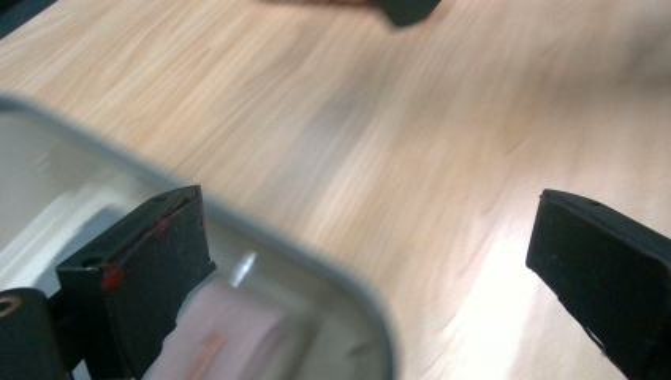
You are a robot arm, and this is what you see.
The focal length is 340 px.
**Question:** What's the z-distance of the spot at <348, 217> from the camera? No need to be exact.
**Answer:** 0.25 meters

**Question:** Point to a grey bin, then give the depth in m.
**Answer:** <348, 292>, 0.22 meters

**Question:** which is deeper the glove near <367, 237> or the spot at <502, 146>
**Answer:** I don't see the glove anywhere in the frame.

**Question:** What distance separates the spot at <32, 353> from the camera? No need to be exact.
**Answer:** 0.05 meters

